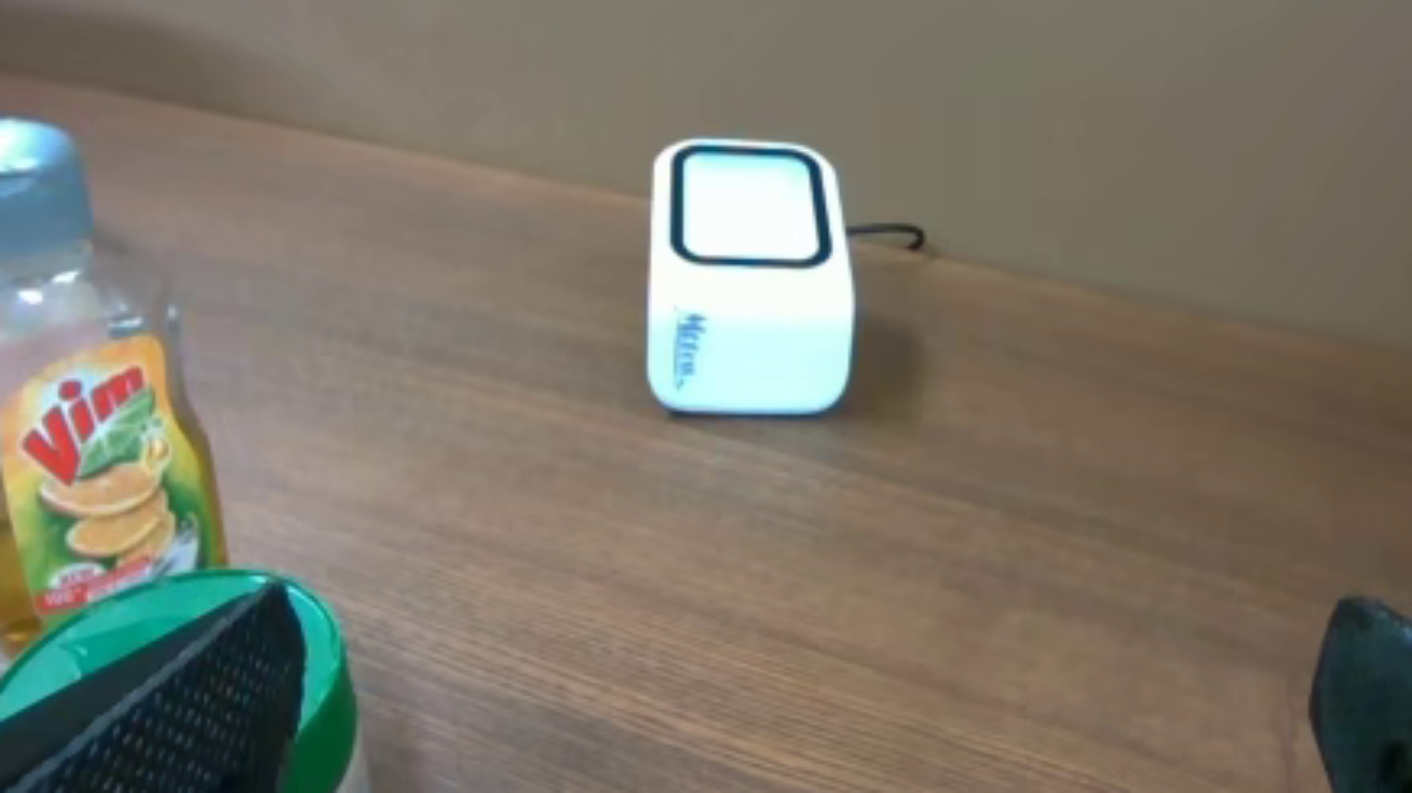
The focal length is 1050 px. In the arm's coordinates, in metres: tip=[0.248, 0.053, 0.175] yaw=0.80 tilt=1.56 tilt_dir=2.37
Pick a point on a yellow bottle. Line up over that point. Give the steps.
Yellow bottle: at (63, 412)
Going straight down, the gripper lands: below the picture
Offset right in the picture ~ -0.184 m
Offset up in the picture ~ 0.153 m
Picture right, in the arm's axes = (cos(yaw), sin(yaw)) = (cos(0.80), sin(0.80)) = (0.697, 0.717)
Picture up, in the arm's axes = (-sin(yaw), cos(yaw)) = (-0.717, 0.697)
Move = offset right * picture right + offset up * picture up = -0.184 * (0.697, 0.717) + 0.153 * (-0.717, 0.697) = (-0.238, -0.025) m
Target = tip + move = (0.248, 0.053) + (-0.238, -0.025) = (0.010, 0.028) m
Distance to move = sqrt((-0.238)**2 + (-0.025)**2) = 0.239 m
Lined up to begin with (within 0.02 m)? 0.239 >= 0.02, so no
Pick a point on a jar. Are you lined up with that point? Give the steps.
Jar: at (325, 742)
Going straight down, the gripper lands: below the picture
Offset right in the picture ~ -0.089 m
Offset up in the picture ~ 0.081 m
Picture right, in the arm's axes = (cos(yaw), sin(yaw)) = (cos(0.80), sin(0.80)) = (0.697, 0.717)
Picture up, in the arm's axes = (-sin(yaw), cos(yaw)) = (-0.717, 0.697)
Move = offset right * picture right + offset up * picture up = -0.089 * (0.697, 0.717) + 0.081 * (-0.717, 0.697) = (-0.120, -0.007) m
Target = tip + move = (0.248, 0.053) + (-0.120, -0.007) = (0.128, 0.046) m
Distance to move = sqrt((-0.120)**2 + (-0.007)**2) = 0.120 m
Lined up (within 0.02 m)? 0.120 >= 0.02, so no
